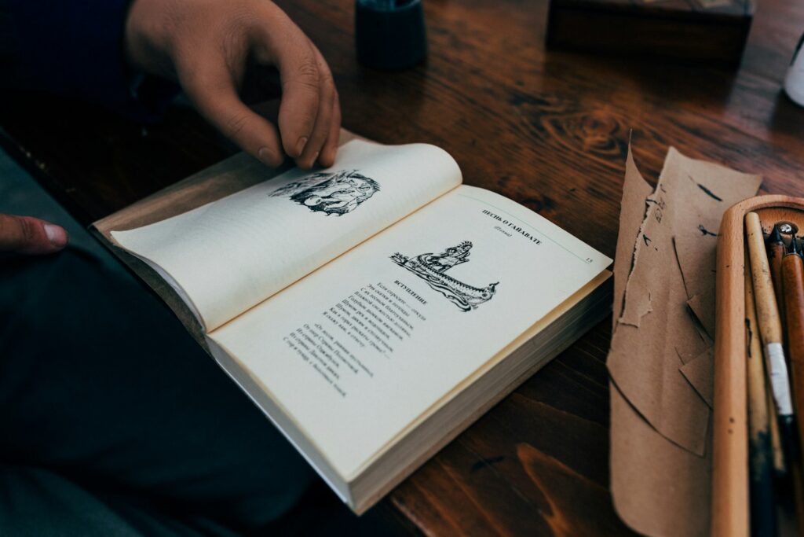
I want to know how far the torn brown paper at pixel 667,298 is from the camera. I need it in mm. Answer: 346 millimetres.
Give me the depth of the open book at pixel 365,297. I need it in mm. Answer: 355 millimetres.
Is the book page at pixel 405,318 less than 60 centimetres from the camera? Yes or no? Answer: Yes.
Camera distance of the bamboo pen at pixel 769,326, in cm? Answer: 30.7 centimetres.
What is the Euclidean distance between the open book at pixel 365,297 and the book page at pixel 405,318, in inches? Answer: 1.0 inches.
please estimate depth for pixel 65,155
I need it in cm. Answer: 51.7 centimetres.
